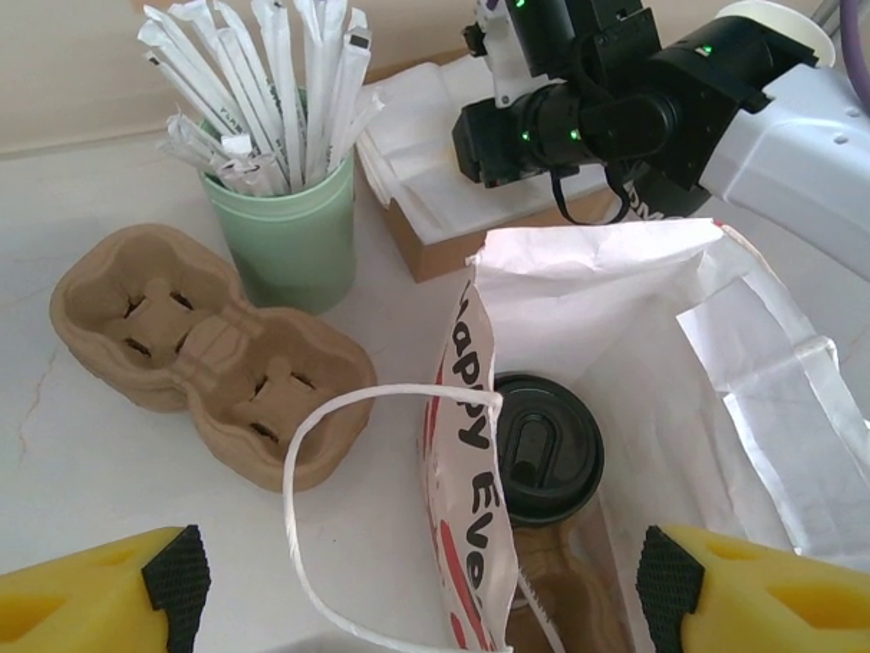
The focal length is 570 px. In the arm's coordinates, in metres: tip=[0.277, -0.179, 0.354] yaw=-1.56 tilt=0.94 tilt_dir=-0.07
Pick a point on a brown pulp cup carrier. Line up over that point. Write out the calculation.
Brown pulp cup carrier: at (150, 312)
Going straight down, the gripper lands at: (374, 619)
Offset right in the image ≈ -0.167 m
Offset up in the image ≈ 0.197 m
Image right, in the arm's axes = (cos(yaw), sin(yaw)) = (cos(-1.56), sin(-1.56)) = (0.011, -1.000)
Image up, in the arm's axes = (-sin(yaw), cos(yaw)) = (1.000, 0.011)
Move = offset right × image right + offset up × image up = -0.167 × (0.011, -1.000) + 0.197 × (1.000, 0.011) = (0.195, 0.169) m
Goal = tip + move = (0.277, -0.179) + (0.195, 0.169) = (0.472, -0.010) m
Length of the move = √(0.195² + 0.169²) = 0.258 m
Already lined up (within 0.02 m)? 0.258 ≥ 0.02, so no
